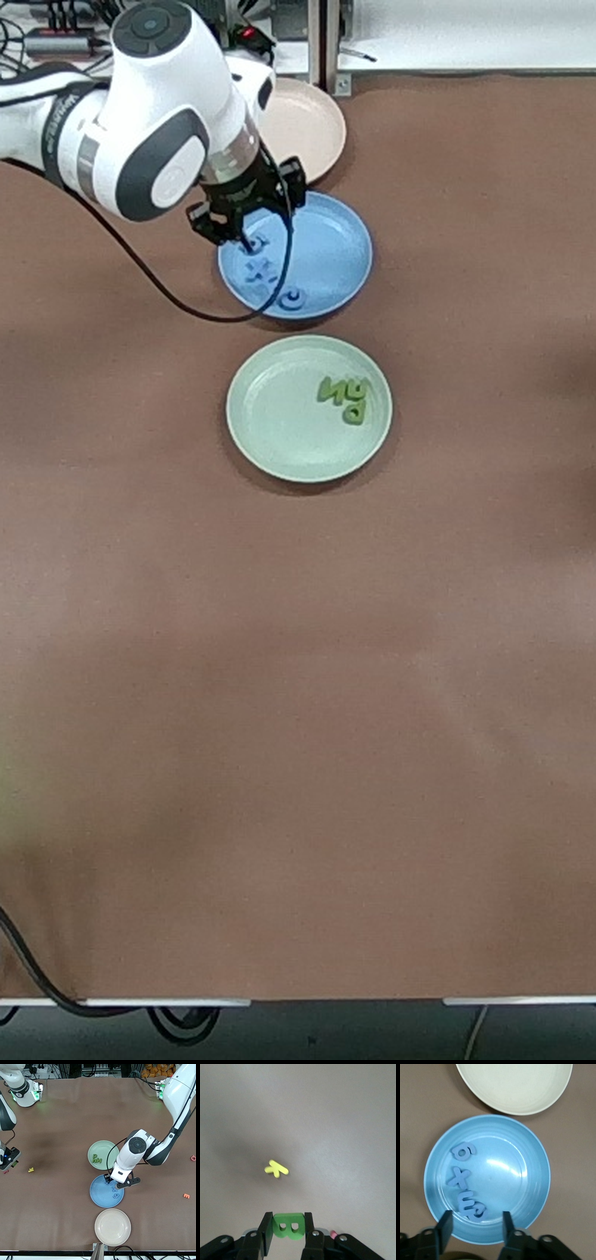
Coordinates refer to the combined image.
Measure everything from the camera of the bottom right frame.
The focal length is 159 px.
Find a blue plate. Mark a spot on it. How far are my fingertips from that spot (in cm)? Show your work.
Where the fingertips would meet: pixel (477, 1223), depth ≈ 16.4 cm
Blue plate: pixel (530, 1182), depth ≈ 27.4 cm
Ahead = object depth − fingertip depth = 27.4 − 16.4 = 11.0 cm
Right of the fingertips ≈ 8.5 cm
Down from the fingertips ≈ -3.0 cm
Distance = √(ahead² + right² + down²) = √(11.0² + 8.5² + (-3.0)²) = 14.2 cm
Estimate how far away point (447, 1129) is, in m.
0.24
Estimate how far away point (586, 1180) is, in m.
0.32
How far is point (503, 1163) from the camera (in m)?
0.27
